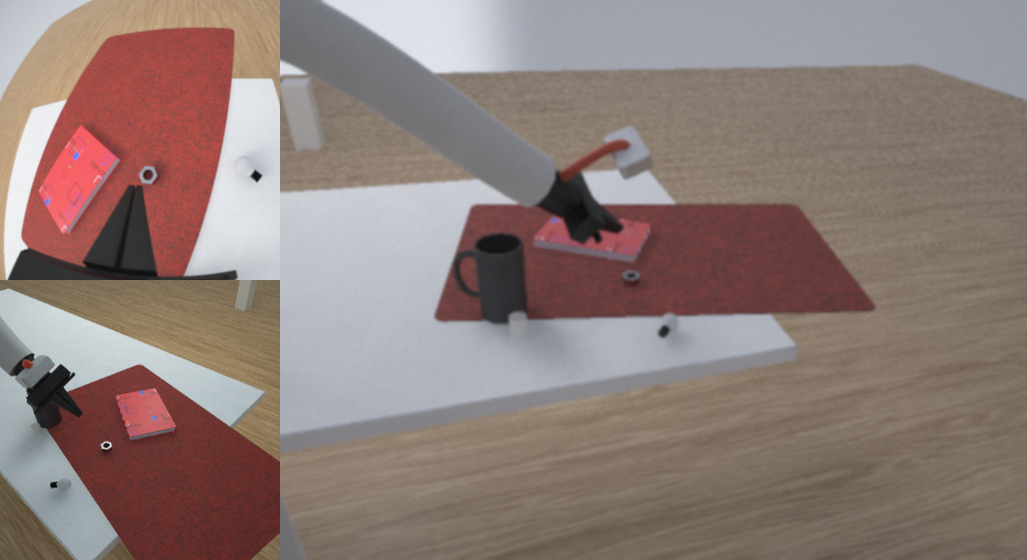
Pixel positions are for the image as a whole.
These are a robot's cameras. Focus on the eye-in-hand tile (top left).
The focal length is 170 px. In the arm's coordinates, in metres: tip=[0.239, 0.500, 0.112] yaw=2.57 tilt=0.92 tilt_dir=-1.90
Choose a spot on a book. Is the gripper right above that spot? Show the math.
Book: at (76, 178)
Going straight down, the gripper lands at: (170, 197)
Gap right in the image ≈ -0.172 m
Gap up in the image ≈ 0.024 m
Image right, in the arm's axes = (cos(yaw), sin(yaw)) = (cos(2.57), sin(2.57)) = (-0.841, 0.541)
Image up, in the arm's axes = (-sin(yaw), cos(yaw)) = (-0.541, -0.841)
Move = gap right × image right + gap up × image up = -0.172 × (-0.841, 0.541) + 0.024 × (-0.541, -0.841) = (0.132, -0.113) m
Target = tip + move = (0.239, 0.500) + (0.132, -0.113) = (0.371, 0.387) m
Length of the move = √(0.132² + (-0.113)²) = 0.174 m
Lined up (within 0.02 m)? 0.174 ≥ 0.02, so no
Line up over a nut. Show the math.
Nut: at (145, 173)
Going straight down, the gripper lands at: (170, 197)
Gap right in the image ≈ -0.039 m
Gap up in the image ≈ 0.037 m
Image right, in the arm's axes = (cos(yaw), sin(yaw)) = (cos(2.57), sin(2.57)) = (-0.841, 0.541)
Image up, in the arm's axes = (-sin(yaw), cos(yaw)) = (-0.541, -0.841)
Move = gap right × image right + gap up × image up = -0.039 × (-0.841, 0.541) + 0.037 × (-0.541, -0.841) = (0.013, -0.052) m
Target = tip + move = (0.239, 0.500) + (0.013, -0.052) = (0.252, 0.448) m
Length of the move = √(0.013² + (-0.052)²) = 0.054 m
Already lined up (within 0.02 m)? 0.054 ≥ 0.02, so no
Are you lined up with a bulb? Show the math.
Bulb: at (247, 168)
Going straight down, the gripper lands at: (170, 197)
Gap right in the image ≈ 0.108 m
Gap up in the image ≈ 0.032 m
Image right, in the arm's axes = (cos(yaw), sin(yaw)) = (cos(2.57), sin(2.57)) = (-0.841, 0.541)
Image up, in the arm's axes = (-sin(yaw), cos(yaw)) = (-0.541, -0.841)
Move = gap right × image right + gap up × image up = 0.108 × (-0.841, 0.541) + 0.032 × (-0.541, -0.841) = (-0.108, 0.032) m
Target = tip + move = (0.239, 0.500) + (-0.108, 0.032) = (0.131, 0.532) m
Length of the move = √((-0.108)² + 0.032²) = 0.113 m
Lined up (within 0.02 m)? 0.113 ≥ 0.02, so no
